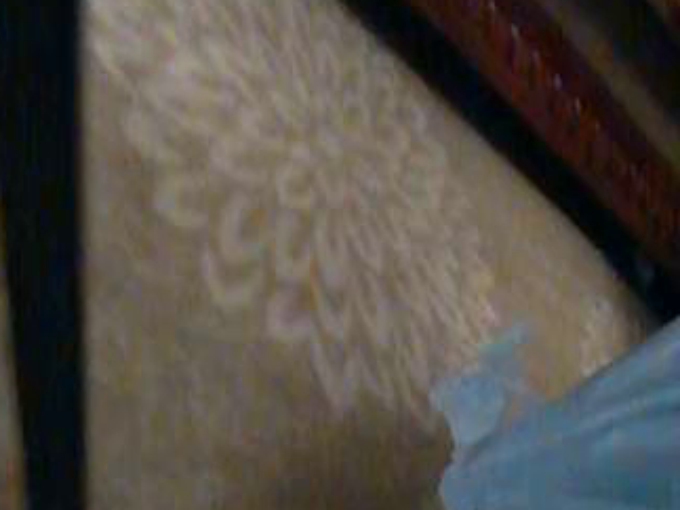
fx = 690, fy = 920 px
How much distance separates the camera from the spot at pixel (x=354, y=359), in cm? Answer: I'd say 53.3 cm.
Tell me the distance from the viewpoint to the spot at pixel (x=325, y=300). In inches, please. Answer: It's about 21.4 in away.
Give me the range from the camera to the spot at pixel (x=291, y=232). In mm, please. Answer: Its depth is about 556 mm.
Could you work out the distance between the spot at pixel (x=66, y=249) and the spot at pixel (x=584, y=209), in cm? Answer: approx 104.1 cm
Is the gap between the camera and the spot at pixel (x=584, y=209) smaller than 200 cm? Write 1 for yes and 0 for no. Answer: 1
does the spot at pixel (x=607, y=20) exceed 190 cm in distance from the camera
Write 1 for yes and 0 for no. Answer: 0
